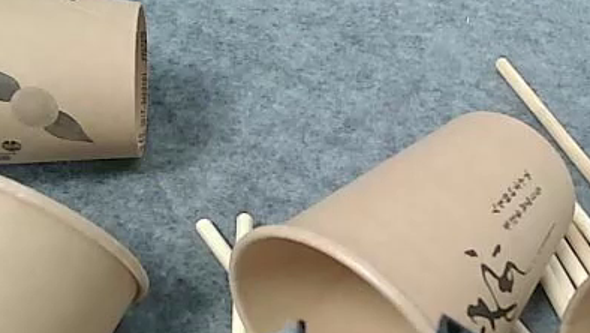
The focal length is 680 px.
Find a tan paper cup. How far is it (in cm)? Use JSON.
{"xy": [451, 228], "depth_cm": 15.4}
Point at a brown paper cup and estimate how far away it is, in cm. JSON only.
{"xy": [23, 71], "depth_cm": 18.4}
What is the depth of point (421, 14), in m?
0.293
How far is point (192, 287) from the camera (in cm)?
20.6
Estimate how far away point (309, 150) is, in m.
0.242
